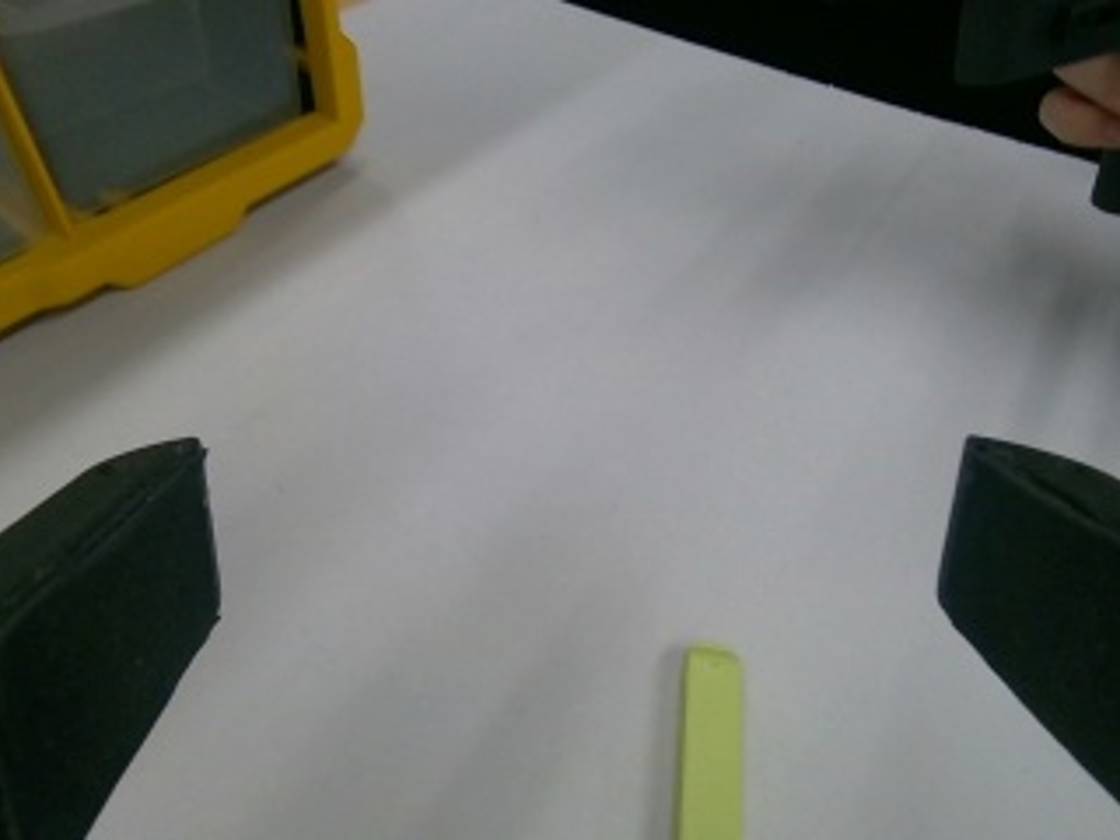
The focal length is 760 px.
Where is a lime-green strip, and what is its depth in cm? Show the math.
Position in the image: (712, 743)
Edge pixels: (680, 743), (740, 743)
Apparent span = 740 - 680 = 60 px
Real span ≈ 1.4 cm
Distance from the camera = focal length × real span / apparent span = 760 × 1.4 / 60 = 17.7 cm
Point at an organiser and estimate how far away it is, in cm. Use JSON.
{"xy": [155, 78], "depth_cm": 26.6}
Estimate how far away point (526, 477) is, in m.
0.233
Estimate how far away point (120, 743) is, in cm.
7.2
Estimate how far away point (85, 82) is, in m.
0.248
